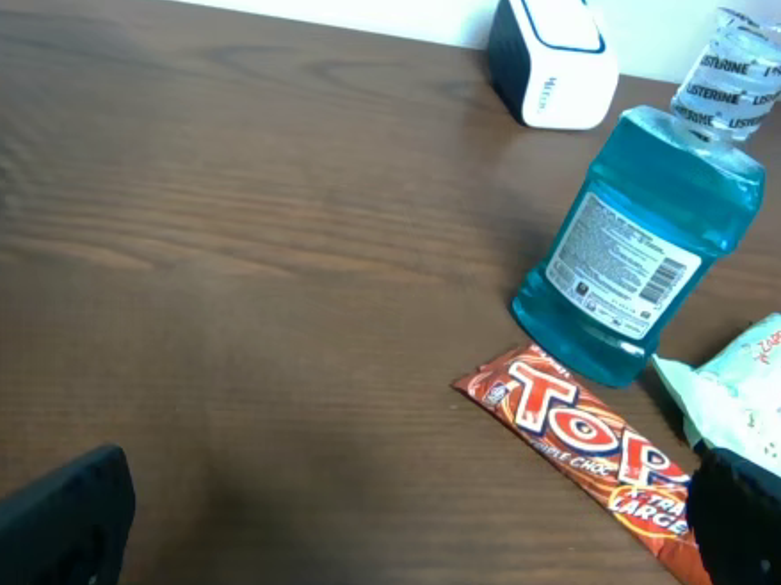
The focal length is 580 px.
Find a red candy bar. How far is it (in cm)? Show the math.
Pixel: (520, 388)
Endpoints: (583, 488), (633, 430)
Apparent size = √((633 - 583)² + (488 - 430)²) = 77 px
Real size ≈ 3.5 cm
Depth = focal length × real size / apparent size = 580 × 3.5 / 77 = 26.4 cm
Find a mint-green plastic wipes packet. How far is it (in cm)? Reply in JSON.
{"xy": [772, 406], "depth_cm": 28.8}
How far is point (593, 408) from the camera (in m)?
0.27
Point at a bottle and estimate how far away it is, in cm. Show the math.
Pixel: (671, 196)
Endpoints: (603, 149), (742, 235)
Apparent size = √((742 - 603)² + (235 - 149)²) = 163 px
Real size ≈ 6.7 cm
Depth = focal length × real size / apparent size = 580 × 6.7 / 163 = 23.8 cm
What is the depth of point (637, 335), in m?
0.28
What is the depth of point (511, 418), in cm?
26.6
